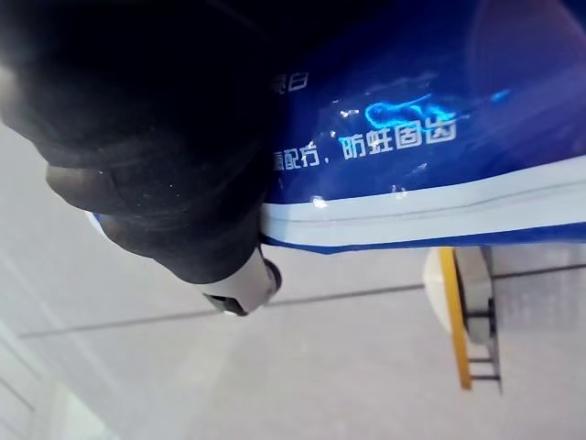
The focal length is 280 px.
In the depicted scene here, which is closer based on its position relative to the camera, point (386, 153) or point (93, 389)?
point (386, 153)

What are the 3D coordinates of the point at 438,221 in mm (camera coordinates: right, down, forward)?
(33, -2, 61)

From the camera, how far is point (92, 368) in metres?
1.001

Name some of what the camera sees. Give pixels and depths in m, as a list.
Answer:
- wall (320, 386): 0.719 m

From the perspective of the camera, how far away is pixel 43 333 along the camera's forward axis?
38.00 inches

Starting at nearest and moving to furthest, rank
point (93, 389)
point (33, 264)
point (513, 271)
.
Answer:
point (513, 271)
point (33, 264)
point (93, 389)

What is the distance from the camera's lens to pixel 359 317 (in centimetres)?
57.0

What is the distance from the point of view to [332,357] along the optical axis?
2.133ft

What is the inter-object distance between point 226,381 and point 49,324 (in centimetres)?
69.3

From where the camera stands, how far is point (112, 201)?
6.3 centimetres

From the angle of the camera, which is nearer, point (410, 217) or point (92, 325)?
point (410, 217)

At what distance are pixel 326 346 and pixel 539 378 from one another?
0.406 meters

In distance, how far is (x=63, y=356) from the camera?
1013 mm

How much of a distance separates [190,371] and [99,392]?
46.4 centimetres

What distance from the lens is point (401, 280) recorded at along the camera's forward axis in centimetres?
50.3

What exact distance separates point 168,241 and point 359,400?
0.788 m

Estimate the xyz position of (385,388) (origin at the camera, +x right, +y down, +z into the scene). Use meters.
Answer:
(0.235, 0.368, 0.651)

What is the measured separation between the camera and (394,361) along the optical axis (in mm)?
605
